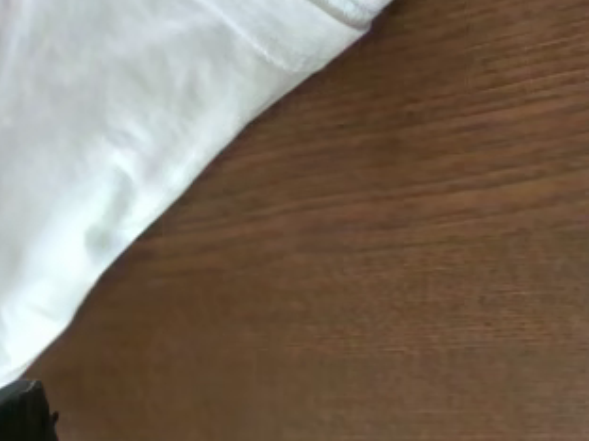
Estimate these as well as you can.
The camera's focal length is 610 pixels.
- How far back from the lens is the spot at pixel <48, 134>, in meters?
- 0.229 meters
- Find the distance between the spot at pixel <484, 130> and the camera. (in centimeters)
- 17.0 centimeters
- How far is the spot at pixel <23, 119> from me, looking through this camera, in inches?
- 9.2 inches
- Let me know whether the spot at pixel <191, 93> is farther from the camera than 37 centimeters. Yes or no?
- no
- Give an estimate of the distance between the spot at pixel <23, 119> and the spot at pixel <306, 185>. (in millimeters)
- 114 millimeters
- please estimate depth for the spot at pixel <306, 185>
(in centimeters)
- 19.5 centimeters
